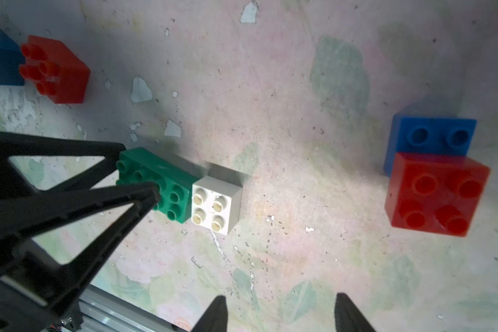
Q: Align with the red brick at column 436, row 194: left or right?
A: That's right.
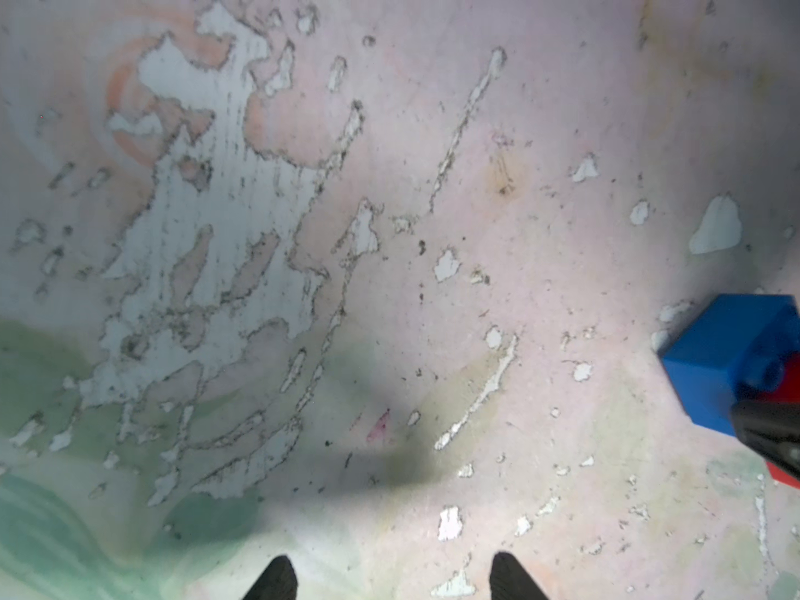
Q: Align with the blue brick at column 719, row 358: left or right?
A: That's right.
